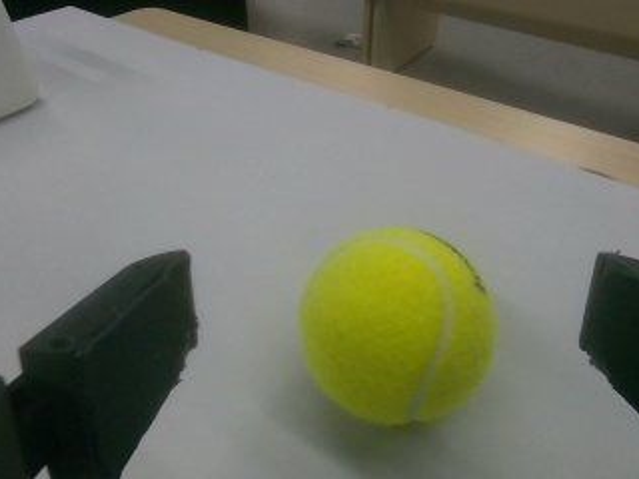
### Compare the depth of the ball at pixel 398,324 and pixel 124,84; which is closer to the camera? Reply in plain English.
The nearer one is the ball at pixel 398,324.

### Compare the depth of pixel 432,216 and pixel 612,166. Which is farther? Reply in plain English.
Pixel 612,166 is the more distant one.

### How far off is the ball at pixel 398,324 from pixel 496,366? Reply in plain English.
About 80mm apart.

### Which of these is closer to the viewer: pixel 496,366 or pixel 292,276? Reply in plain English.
Going with pixel 496,366.

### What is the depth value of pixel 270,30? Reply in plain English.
2240mm or so.

